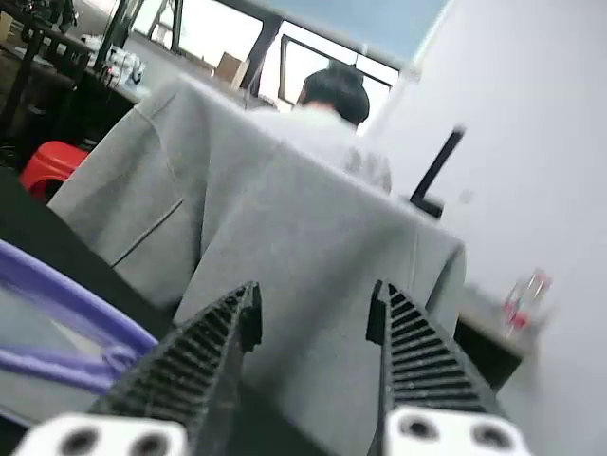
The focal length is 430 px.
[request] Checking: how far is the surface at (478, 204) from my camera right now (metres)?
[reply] 1.97m
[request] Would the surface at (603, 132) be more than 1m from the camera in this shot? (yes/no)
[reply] yes
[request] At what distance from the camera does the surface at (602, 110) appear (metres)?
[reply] 1.79m
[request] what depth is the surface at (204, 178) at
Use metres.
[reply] 0.56m
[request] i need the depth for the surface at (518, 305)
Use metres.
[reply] 1.86m
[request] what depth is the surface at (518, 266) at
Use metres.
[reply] 1.88m
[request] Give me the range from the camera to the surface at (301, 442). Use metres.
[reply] 0.37m
